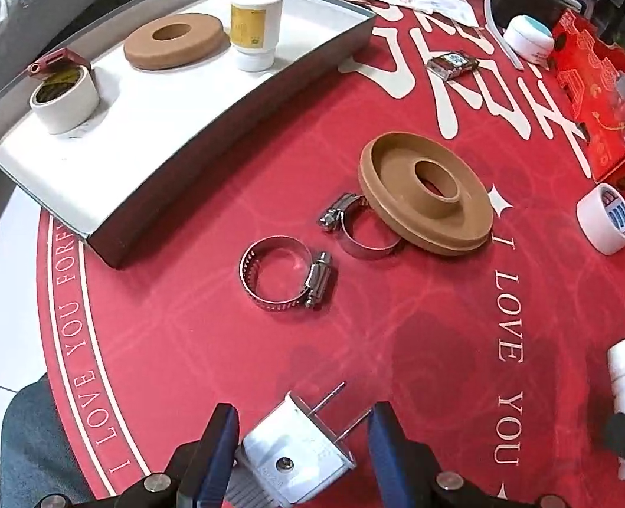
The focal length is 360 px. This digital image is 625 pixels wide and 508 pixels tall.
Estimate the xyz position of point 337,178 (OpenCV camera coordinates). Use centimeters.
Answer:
(1.5, -4.5, 21.3)

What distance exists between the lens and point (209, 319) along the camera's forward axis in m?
0.167

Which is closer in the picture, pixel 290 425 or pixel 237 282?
pixel 290 425

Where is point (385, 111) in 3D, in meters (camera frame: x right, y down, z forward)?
(0.053, -0.106, 0.250)

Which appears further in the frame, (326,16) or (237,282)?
(326,16)

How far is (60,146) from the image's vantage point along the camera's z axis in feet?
0.671

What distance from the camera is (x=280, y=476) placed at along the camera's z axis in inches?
3.61

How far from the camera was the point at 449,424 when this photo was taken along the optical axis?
0.514ft

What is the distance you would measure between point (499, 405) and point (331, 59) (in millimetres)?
260

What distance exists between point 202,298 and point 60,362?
8.4 centimetres

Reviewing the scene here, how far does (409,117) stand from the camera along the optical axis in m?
0.251

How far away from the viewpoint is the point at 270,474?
93 millimetres

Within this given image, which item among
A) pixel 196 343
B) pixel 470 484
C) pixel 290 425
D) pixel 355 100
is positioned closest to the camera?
pixel 470 484

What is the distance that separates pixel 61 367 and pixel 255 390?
0.103 m

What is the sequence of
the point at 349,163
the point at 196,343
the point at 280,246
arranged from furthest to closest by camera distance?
the point at 349,163, the point at 280,246, the point at 196,343

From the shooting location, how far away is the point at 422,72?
0.286 metres

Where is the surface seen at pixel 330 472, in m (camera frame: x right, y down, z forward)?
(0.005, 0.061, 0.089)

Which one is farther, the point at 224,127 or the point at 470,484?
the point at 224,127

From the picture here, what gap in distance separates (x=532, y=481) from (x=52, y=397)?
0.277 meters

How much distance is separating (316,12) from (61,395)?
0.358m

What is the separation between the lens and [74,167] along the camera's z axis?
0.196m

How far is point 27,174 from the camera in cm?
19.2

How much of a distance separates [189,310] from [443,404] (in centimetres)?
13.5
